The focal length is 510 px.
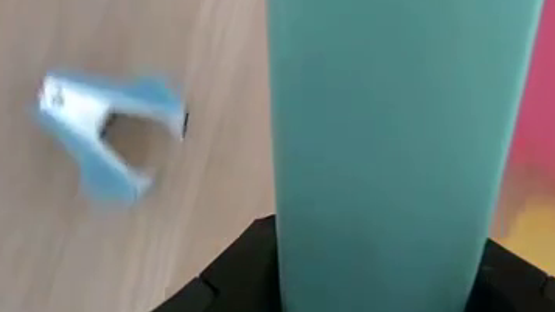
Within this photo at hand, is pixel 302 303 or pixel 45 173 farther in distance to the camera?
pixel 45 173

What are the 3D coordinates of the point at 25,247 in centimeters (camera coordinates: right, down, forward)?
(-10.1, 3.7, 20.8)

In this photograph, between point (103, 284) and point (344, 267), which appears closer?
point (344, 267)

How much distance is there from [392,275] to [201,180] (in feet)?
0.544

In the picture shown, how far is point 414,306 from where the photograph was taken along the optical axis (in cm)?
7.4

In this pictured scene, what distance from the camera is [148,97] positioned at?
19.6 cm

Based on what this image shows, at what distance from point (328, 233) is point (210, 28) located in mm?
174

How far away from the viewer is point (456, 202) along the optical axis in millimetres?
63

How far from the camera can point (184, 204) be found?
227 millimetres

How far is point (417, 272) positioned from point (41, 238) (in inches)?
7.18

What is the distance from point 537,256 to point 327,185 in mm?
239

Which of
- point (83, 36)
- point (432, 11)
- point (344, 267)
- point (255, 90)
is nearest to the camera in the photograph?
point (432, 11)

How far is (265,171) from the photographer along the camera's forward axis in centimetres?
23.7

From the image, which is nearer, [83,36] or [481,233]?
[481,233]

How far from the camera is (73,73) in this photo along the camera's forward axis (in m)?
0.198

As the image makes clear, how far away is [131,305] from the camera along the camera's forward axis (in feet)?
0.734

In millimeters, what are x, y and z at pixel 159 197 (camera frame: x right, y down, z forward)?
(-51, 18, 223)

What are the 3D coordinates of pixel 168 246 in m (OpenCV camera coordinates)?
(-0.048, 0.040, 0.226)

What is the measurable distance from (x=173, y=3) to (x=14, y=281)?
0.132 m

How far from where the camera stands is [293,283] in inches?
2.83

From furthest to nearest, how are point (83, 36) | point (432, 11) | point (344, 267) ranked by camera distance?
point (83, 36) → point (344, 267) → point (432, 11)

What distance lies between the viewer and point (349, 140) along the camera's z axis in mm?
58

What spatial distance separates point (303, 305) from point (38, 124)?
16.8 cm
